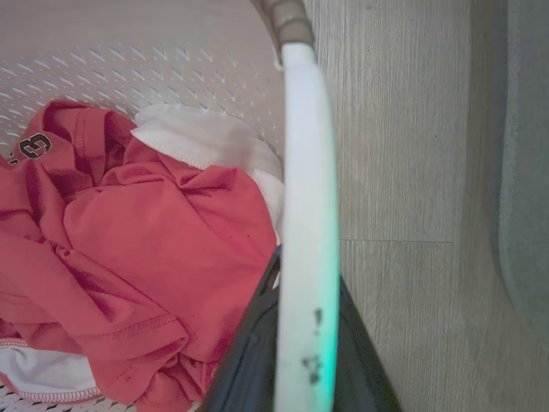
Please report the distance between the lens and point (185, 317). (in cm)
Around 18.0 cm.
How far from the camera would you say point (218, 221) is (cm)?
Around 18.8 cm.
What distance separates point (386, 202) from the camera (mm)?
Around 312 mm.
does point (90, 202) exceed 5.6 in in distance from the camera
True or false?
True.
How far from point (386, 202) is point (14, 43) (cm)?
Around 32.6 cm.
